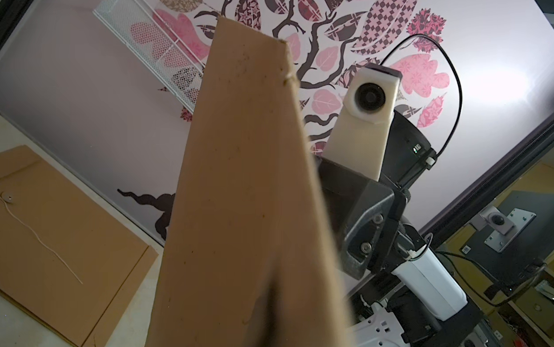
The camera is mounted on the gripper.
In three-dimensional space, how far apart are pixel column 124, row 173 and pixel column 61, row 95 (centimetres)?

20.5 cm.

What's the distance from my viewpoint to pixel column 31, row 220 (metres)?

0.493 m.

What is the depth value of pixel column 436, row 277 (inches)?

16.0 in.

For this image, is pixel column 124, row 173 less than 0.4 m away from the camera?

Nope.

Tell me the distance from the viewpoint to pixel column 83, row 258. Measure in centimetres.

52.1 cm.

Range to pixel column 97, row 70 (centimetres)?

61.7 cm.

